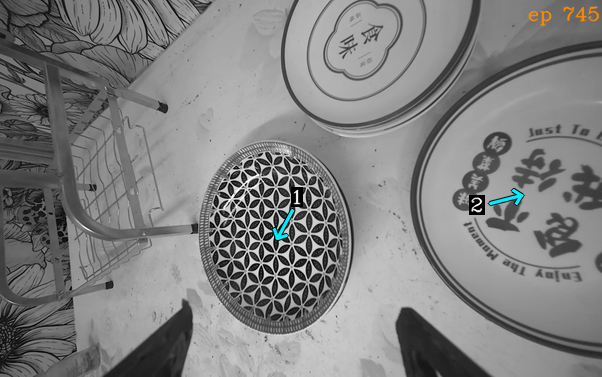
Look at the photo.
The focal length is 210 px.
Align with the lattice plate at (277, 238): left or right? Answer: left
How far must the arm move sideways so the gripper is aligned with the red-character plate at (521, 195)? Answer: right: 18.8 centimetres
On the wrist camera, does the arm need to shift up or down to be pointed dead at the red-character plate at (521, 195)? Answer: up
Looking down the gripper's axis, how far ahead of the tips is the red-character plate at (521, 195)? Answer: 9.2 centimetres
